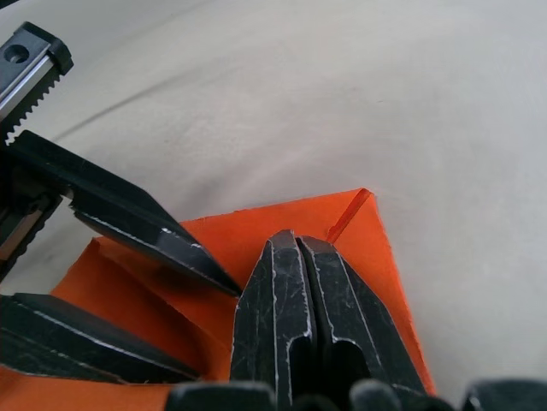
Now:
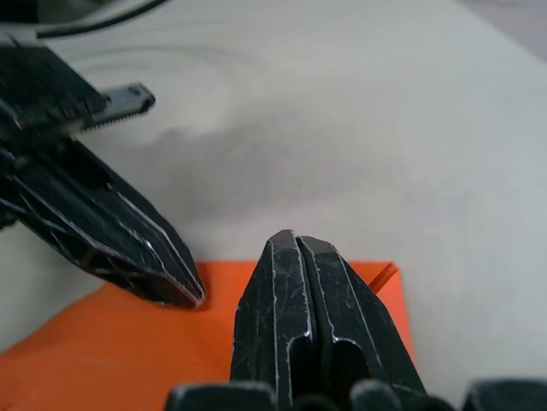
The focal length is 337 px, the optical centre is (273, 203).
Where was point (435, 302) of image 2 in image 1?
[405, 213]
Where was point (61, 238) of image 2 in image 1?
moved
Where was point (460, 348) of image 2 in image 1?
[442, 252]
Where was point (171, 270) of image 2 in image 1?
moved
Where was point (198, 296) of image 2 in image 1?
moved
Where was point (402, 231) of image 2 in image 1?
[357, 155]
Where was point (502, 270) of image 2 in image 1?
[473, 160]
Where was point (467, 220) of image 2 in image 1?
[425, 124]
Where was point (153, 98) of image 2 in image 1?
moved
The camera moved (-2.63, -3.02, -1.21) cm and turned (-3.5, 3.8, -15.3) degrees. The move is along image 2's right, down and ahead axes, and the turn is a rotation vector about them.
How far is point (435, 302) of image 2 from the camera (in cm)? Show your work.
Same point in image 1: (405, 213)
Lens distortion: small
Corrected for the turn = (405, 213) rotated by (3.5, -3.8, 15.3) degrees = (375, 223)
Parallax in y = 223 - 302 = -79 px
Pixels from centre = 223 - 203 = 20 px
Depth = (focal length · move down - pixels from centre · move ahead) / parallax = (337 · (-3.02) - 20 · (-1.21)) / (-79) = (-1017.74 - (-24.2)) / (-79) = -993.54 / (-79) = 12.6 cm
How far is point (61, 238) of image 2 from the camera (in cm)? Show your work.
Same point in image 1: it moved, so can't triangulate
Estimated depth ≈ 11.0 cm
